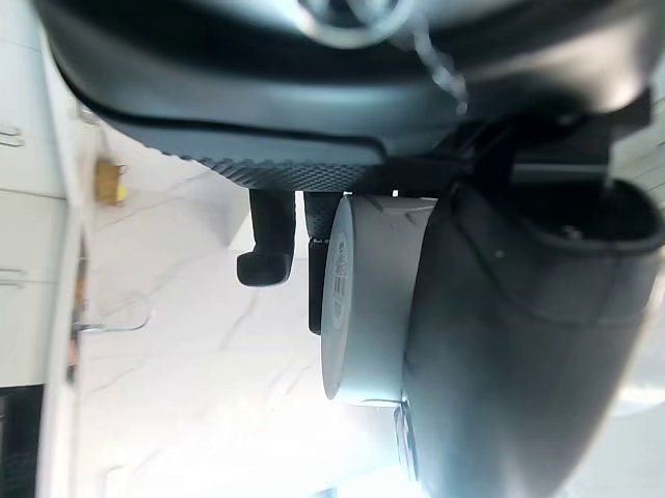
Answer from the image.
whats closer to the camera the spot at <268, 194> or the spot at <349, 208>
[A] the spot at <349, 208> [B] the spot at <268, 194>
A
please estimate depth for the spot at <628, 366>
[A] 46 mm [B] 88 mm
A
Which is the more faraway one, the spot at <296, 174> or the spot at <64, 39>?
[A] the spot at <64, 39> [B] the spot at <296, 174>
B
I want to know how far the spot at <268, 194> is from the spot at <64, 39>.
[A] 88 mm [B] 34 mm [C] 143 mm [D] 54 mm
A
